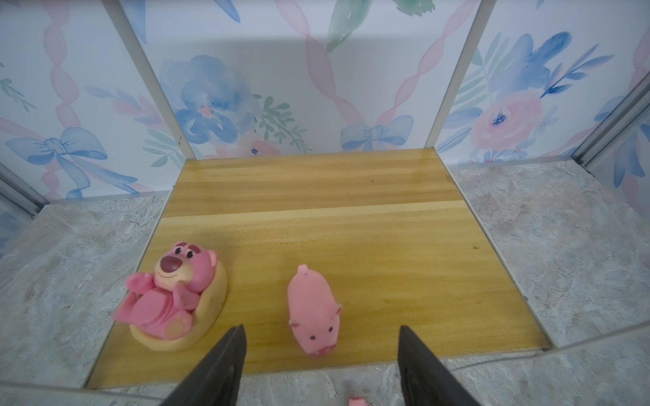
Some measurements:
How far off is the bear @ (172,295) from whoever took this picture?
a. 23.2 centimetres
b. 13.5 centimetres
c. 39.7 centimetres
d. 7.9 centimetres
b. 13.5 centimetres
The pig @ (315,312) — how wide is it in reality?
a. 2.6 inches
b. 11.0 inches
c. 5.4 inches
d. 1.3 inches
d. 1.3 inches
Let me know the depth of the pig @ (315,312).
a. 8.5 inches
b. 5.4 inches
b. 5.4 inches
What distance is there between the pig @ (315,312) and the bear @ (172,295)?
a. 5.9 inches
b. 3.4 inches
b. 3.4 inches
